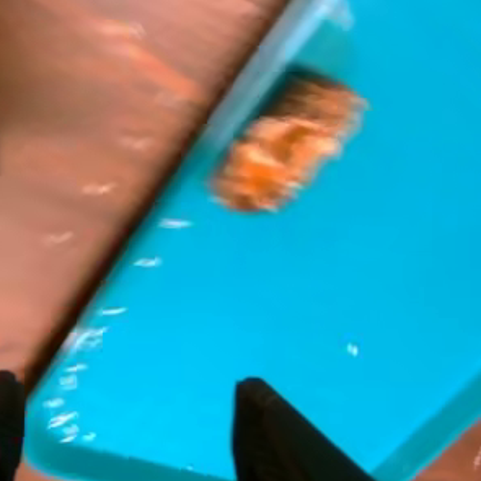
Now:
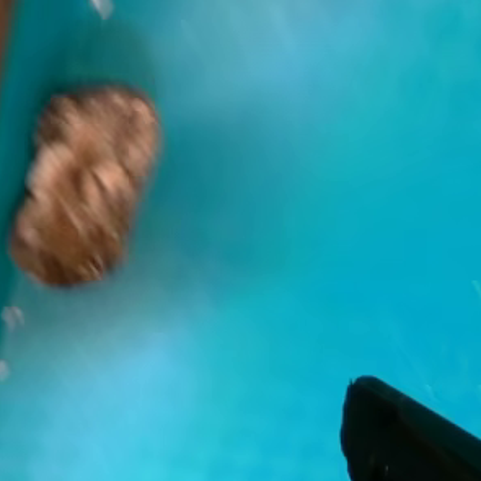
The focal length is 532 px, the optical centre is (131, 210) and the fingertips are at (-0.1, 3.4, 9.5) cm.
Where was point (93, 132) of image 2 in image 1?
[322, 111]
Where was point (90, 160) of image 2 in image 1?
[310, 128]
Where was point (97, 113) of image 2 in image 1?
[331, 98]
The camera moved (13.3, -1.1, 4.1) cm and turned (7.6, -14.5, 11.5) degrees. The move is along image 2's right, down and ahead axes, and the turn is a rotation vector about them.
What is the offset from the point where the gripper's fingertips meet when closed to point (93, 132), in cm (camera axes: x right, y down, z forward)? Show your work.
Same point in image 1: (322, 111)
Lens distortion: small
With the camera's turn undone = (322, 111) rotated by (-7.6, 14.5, -11.5) degrees = (465, 120)
Disparity in x = 465 - 93 = 372 px
Pixels from centre = 465 - 131 = 334 px
Depth = (focal length * move right - pixels from centre * move ahead) / disparity = (532 * 13.3 - 334 * 4.1) / 372 = (7075.6 - 1369.4) / 372 = 5706.2 / 372 = 15.3 cm
Right of the camera = (x - centre x) * depth / focal length = (93 - 131) * 15.3 / 532 = -1.1 cm
Down from the camera = (y - centre y) * depth / focal length = (132 - 210) * 15.3 / 532 = -2.2 cm
From the fingertips = (right, down, depth) - fingertips = (-1.1, -2.2, 15.3) - (-0.1, 3.4, 9.5) = (-1.0, -5.6, 5.8) cm
Between the fingers? no
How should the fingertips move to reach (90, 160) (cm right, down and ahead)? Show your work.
Same point in image 1: (310, 128)
Lens distortion: small
With the camera's turn undone = (310, 128) rotated by (-7.6, 14.5, -11.5) degrees = (456, 141)
Disparity in x = 456 - 90 = 366 px
Pixels from centre = 456 - 131 = 325 px
Depth = (focal length * move right - pixels from centre * move ahead) / disparity = (532 * 13.3 - 325 * 4.1) / 366 = (7075.6 - 1332.5) / 366 = 5743.1 / 366 = 15.7 cm
Right of the camera = (x - centre x) * depth / focal length = (90 - 131) * 15.7 / 532 = -1.2 cm
Down from the camera = (y - centre y) * depth / focal length = (160 - 210) * 15.7 / 532 = -1.5 cm
From the fingertips = (right, down, depth) - fingertips = (-1.2, -1.5, 15.7) - (-0.1, 3.4, 9.5) = (-1.1, -4.9, 6.2) cm
Between the fingers? no
